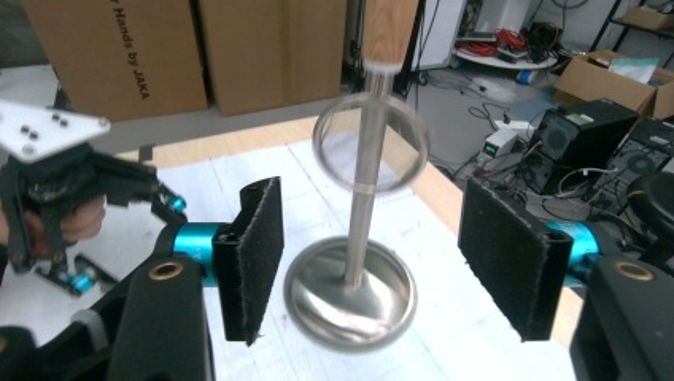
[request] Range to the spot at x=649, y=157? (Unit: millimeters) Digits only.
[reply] 1331
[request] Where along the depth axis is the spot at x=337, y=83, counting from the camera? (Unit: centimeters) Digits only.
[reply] 211.8
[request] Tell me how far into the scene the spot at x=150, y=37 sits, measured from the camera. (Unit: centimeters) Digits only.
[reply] 159.4
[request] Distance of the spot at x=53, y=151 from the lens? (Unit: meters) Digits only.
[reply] 0.245
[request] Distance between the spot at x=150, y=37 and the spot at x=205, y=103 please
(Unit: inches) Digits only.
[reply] 16.7
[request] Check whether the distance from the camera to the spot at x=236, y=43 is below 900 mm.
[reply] No
